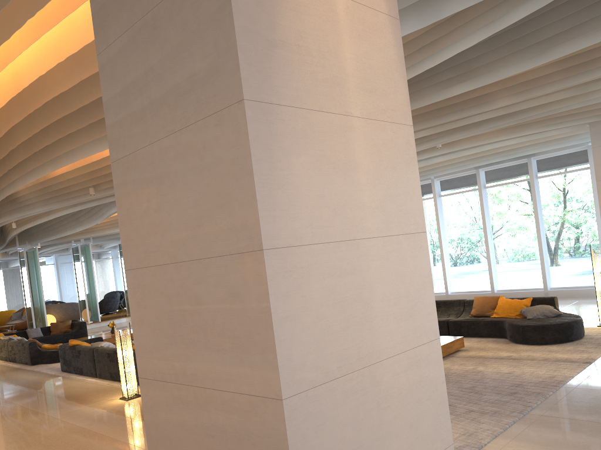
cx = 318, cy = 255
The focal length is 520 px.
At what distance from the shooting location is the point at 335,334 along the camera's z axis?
240 centimetres

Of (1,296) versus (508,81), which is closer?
(508,81)

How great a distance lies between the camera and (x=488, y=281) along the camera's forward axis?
46.3 ft

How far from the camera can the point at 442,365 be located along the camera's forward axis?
3.03m

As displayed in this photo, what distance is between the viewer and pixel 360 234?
2602 mm

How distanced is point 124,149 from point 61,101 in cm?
375

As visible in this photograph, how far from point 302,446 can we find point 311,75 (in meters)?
1.67

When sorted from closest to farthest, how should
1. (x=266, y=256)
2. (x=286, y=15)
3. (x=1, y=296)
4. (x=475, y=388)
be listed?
(x=266, y=256) < (x=286, y=15) < (x=475, y=388) < (x=1, y=296)

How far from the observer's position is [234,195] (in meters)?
2.24

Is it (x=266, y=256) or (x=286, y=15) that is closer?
(x=266, y=256)

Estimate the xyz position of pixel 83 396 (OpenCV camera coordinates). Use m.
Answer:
(-3.81, 2.31, 8.44)

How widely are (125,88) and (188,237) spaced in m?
0.96

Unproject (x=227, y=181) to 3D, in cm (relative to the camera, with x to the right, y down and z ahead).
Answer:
(-40, -32, 226)

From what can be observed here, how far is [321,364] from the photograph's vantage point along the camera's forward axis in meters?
2.32

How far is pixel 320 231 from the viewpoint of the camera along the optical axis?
2.40 m

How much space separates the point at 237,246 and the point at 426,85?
4803mm

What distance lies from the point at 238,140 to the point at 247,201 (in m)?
0.26

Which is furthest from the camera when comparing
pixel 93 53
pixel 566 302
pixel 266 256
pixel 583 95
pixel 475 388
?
pixel 566 302

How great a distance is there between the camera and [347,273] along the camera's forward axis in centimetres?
250

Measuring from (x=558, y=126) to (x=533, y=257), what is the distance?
15.6 feet

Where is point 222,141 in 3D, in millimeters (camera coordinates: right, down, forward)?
(-416, -494, 2260)

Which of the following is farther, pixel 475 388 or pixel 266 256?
pixel 475 388

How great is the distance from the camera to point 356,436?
2.45 metres
